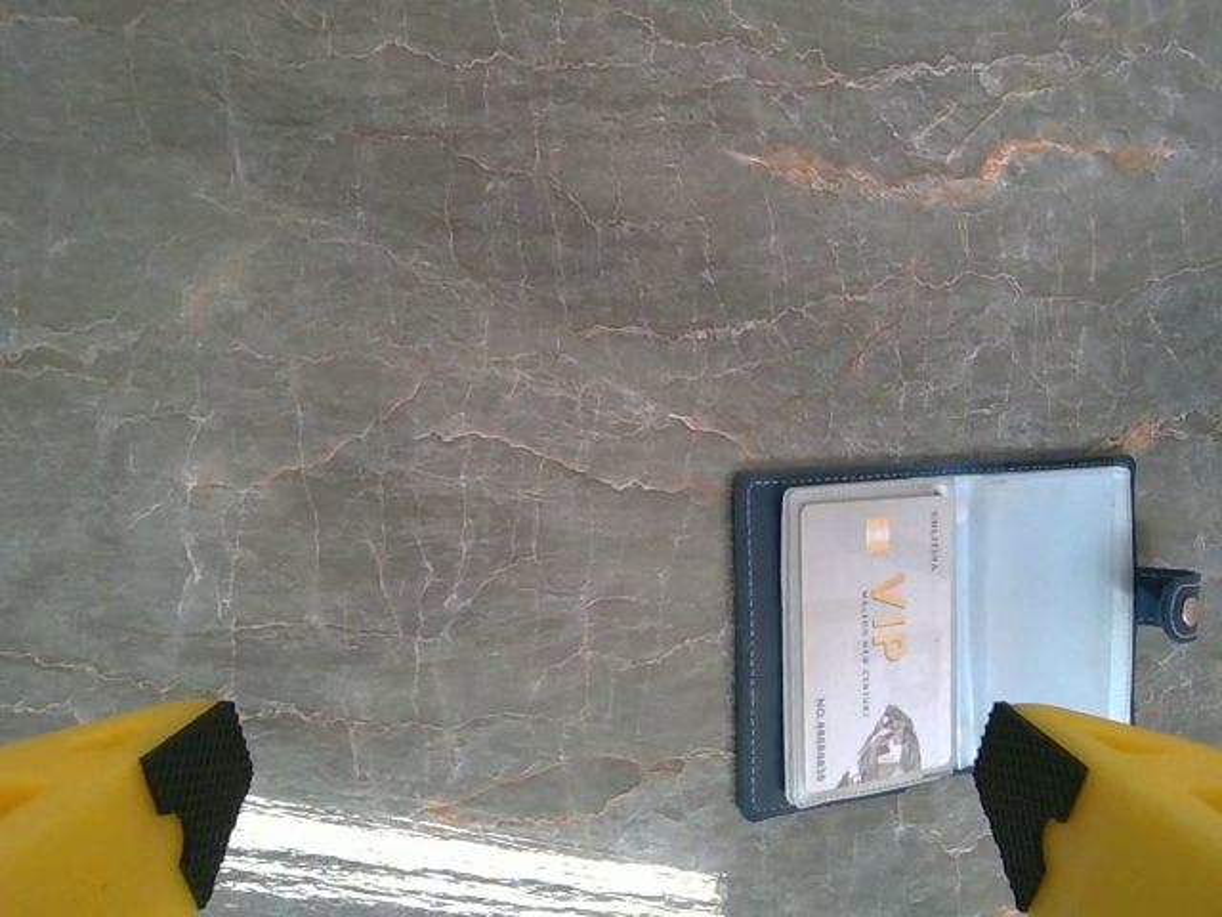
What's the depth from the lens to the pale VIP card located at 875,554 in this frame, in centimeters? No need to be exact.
23
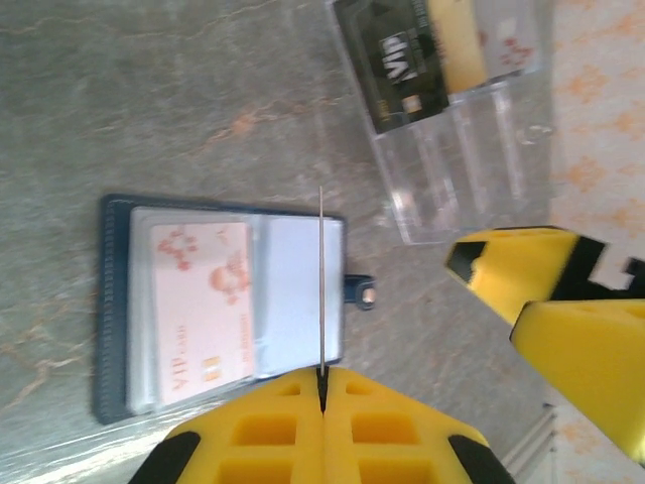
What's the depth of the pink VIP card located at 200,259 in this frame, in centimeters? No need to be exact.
20
